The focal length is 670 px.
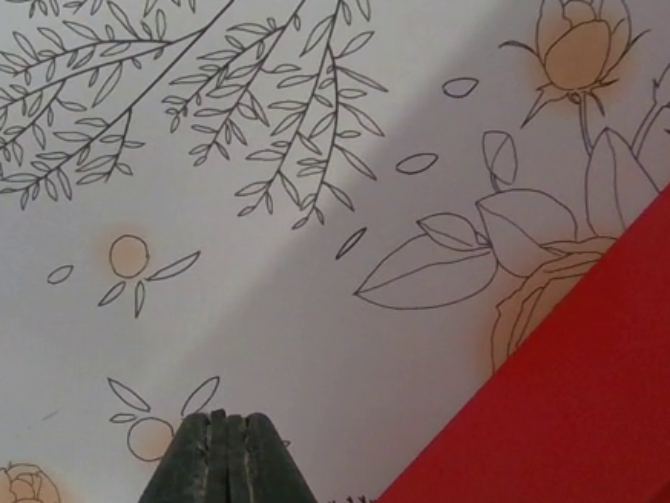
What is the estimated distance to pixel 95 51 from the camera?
11.9cm

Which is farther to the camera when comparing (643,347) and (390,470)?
(390,470)

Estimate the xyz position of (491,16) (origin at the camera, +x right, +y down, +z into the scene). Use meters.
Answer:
(0.027, -0.042, 0.122)

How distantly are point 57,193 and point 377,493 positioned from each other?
8.4 cm

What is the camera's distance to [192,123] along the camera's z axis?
0.400 ft

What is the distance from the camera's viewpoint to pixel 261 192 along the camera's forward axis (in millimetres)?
124

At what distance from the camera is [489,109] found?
12.4 centimetres

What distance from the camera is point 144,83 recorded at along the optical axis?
120mm

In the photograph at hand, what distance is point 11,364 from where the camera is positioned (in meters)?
0.127

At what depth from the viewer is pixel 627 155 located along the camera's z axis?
126 mm

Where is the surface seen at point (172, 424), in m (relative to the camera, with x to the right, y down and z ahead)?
(-0.032, 0.034, 0.129)

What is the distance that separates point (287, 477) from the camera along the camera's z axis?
0.072 m

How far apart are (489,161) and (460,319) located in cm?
2.9

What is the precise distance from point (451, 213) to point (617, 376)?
0.037 meters

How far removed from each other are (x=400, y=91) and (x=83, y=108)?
0.060 meters

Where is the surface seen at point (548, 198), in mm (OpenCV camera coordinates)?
(37, -10, 127)

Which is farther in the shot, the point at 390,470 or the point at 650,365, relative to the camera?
the point at 390,470

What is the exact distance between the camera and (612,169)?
12.6 centimetres

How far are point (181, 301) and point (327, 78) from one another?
0.050m
